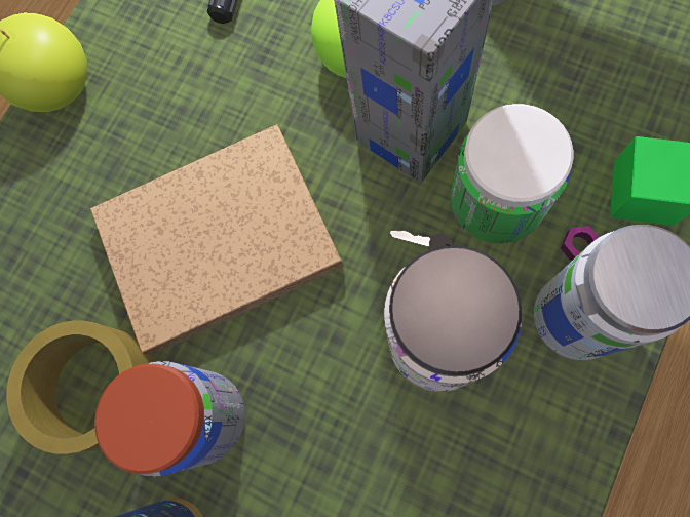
Operator: Which one is farther, camera-wise: the jar at (167, 419) or the nut at (573, 233)?
Robot: The nut.
Operator: How far does the box at (214, 240) sit from the jar at (167, 419)?
Robot: I get 16.8 centimeters.
Operator: How much is the distance from the nut at (573, 233) to the point at (667, 243)?
Robot: ~14.0 centimeters
Operator: If you measured from the camera, would the point at (603, 345) or the box at (214, 240) be closer?
Robot: The point at (603, 345) is in front.
Operator: Depth reading at the point at (623, 267)?
Robot: Looks like 34.1 centimeters.
